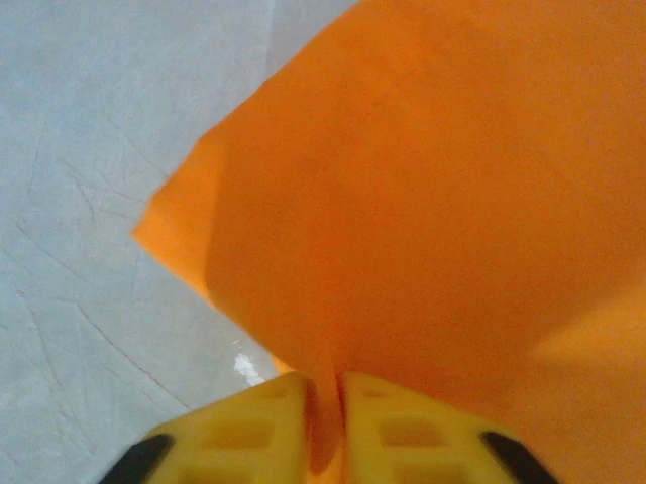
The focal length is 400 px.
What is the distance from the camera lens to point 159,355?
124 millimetres

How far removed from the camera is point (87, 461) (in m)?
0.131

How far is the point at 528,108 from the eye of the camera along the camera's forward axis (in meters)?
0.097

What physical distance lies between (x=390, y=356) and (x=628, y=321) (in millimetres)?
55

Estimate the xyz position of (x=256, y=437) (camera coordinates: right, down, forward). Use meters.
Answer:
(-0.011, 0.035, 0.072)

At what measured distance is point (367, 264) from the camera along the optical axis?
10.7 centimetres

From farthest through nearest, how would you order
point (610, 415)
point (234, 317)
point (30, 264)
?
point (30, 264) → point (234, 317) → point (610, 415)

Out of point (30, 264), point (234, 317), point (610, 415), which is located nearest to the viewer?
point (610, 415)

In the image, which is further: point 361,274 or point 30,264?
point 30,264

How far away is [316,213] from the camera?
0.109 metres

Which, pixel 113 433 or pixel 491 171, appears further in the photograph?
pixel 113 433

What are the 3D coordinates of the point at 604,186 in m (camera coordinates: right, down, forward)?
(0.067, -0.014, 0.092)

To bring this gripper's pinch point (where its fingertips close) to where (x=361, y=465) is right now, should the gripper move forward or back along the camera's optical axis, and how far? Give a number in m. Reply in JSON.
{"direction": "back", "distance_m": 0.037}

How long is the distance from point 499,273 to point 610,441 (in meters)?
0.044

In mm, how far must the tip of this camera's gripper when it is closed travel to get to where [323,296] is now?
26

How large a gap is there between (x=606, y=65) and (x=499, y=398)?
84 millimetres

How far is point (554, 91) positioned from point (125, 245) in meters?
0.130

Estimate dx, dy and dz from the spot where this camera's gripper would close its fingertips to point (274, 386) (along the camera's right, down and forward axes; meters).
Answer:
(-0.011, -0.006, -0.011)

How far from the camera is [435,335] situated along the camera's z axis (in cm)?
10.2

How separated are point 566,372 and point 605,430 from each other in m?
0.014

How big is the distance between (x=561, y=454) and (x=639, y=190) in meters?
0.064

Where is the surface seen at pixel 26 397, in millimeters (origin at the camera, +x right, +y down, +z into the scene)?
(-102, 54, 138)

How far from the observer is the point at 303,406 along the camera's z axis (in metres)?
0.073

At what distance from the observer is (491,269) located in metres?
0.098

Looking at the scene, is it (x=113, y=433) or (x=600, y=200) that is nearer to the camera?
(x=600, y=200)

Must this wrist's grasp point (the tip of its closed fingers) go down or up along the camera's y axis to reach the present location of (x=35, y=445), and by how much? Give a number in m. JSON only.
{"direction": "down", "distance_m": 0.035}

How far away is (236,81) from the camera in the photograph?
11.8cm
